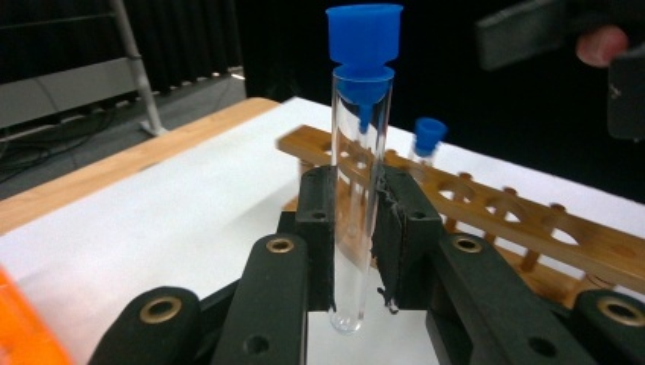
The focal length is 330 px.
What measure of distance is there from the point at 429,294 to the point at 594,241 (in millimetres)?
153

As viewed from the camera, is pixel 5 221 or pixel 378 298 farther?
pixel 5 221

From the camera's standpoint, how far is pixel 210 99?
2.103m

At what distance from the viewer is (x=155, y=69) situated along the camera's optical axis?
6.669 feet

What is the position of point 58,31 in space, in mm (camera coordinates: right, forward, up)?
(-1262, 1566, 726)

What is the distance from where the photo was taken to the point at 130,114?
6.297 ft

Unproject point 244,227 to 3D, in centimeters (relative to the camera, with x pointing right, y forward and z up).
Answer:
(-7.2, 30.3, -4.1)

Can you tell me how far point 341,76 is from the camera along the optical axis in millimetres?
65

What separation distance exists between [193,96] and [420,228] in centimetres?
229.7

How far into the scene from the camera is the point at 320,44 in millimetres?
1231

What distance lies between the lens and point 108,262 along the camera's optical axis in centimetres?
26.8

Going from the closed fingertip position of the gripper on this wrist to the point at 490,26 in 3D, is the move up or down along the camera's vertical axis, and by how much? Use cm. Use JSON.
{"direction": "up", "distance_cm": 8.7}

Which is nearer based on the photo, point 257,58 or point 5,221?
point 5,221

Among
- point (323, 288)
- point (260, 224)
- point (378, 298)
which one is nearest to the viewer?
point (323, 288)

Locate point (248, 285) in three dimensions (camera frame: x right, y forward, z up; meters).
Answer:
(-0.014, 0.061, -0.019)

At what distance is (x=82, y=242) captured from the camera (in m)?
0.287

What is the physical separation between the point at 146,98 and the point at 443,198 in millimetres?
1707

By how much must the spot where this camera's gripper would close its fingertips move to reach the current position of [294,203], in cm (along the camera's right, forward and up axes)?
(-3.6, 19.2, -1.1)

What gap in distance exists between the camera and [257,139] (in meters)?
0.435

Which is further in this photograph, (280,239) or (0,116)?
(0,116)

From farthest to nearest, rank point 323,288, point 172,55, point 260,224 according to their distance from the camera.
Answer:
1. point 172,55
2. point 260,224
3. point 323,288

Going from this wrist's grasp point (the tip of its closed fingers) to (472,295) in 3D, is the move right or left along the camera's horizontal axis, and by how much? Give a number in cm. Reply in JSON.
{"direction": "right", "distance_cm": 1.6}

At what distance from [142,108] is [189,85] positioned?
41.2cm

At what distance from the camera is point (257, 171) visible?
0.376 metres

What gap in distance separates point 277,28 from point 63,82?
3.055ft

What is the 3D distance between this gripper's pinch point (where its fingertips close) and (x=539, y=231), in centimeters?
12.9
